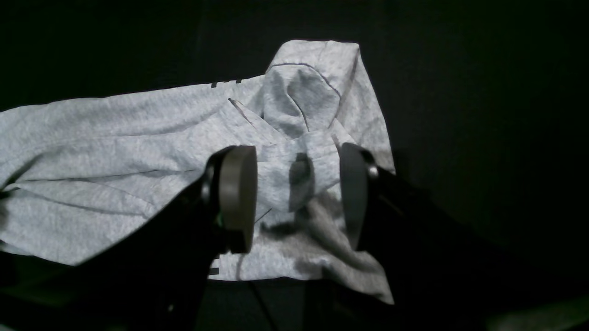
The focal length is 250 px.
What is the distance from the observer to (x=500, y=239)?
222mm

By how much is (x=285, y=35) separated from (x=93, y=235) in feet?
0.964

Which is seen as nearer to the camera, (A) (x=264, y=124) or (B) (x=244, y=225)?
(B) (x=244, y=225)

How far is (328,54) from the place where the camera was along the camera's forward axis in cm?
23.7

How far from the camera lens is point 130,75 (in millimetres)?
294

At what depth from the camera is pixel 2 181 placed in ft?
0.879

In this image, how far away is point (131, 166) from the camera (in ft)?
0.859

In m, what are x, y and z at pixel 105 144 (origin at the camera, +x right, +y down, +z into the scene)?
(-0.200, -0.023, 0.263)

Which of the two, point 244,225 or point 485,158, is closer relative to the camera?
point 244,225

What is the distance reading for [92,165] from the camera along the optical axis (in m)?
0.261

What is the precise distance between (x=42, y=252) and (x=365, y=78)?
377 mm

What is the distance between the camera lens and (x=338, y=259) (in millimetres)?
227

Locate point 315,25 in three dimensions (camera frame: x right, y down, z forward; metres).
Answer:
(0.023, -0.161, 0.288)

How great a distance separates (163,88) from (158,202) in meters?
0.131

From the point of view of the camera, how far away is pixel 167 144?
0.262m

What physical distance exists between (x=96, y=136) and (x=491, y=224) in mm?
403

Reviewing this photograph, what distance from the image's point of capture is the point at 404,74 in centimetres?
26.5

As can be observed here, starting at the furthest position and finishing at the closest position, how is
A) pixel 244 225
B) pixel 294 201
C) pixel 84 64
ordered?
pixel 84 64, pixel 294 201, pixel 244 225

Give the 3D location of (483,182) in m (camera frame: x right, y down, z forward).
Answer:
(0.176, 0.015, 0.234)

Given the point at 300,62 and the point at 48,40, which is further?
the point at 48,40

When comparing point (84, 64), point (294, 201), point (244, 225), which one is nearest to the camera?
point (244, 225)

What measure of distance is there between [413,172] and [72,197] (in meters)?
0.347

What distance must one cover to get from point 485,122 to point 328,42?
0.173 meters
